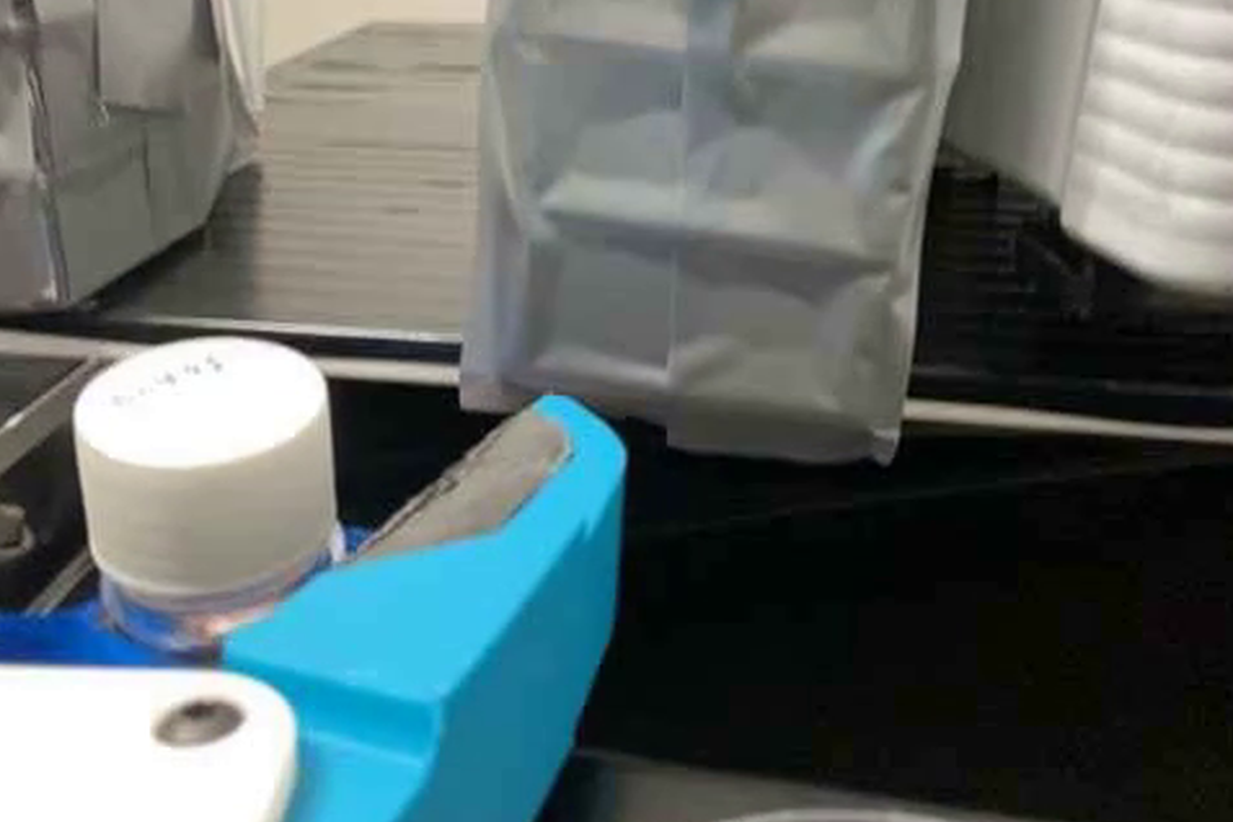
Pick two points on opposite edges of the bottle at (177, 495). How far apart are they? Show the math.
Actual size ≈ 3.8 cm
Opposite edges: (84, 506), (335, 478)
Size in the image = √((335 - 84)² + (506 - 478)²) = 253 px
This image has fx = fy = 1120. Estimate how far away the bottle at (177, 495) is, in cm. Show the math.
Depth = focal length · actual size / size in the image = 1120 · 3.8 / 253 = 16.8 cm
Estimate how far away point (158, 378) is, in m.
0.185
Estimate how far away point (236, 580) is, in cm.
17.3
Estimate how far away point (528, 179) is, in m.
0.226
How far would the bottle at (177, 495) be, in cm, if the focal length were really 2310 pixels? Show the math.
Depth = focal length · actual size / size in the image = 2310 · 3.8 / 253 = 34.7 cm
